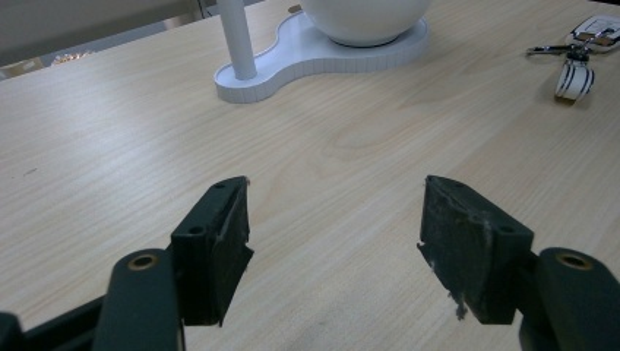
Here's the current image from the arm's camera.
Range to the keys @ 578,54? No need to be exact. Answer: 11 in
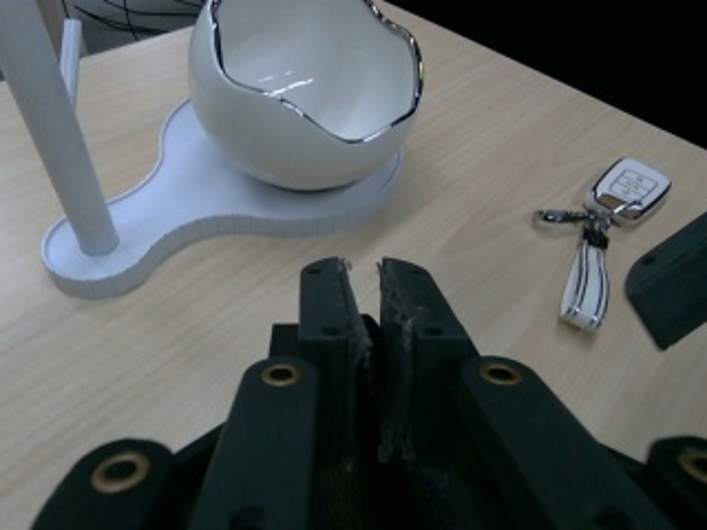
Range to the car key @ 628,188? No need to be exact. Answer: 14 in
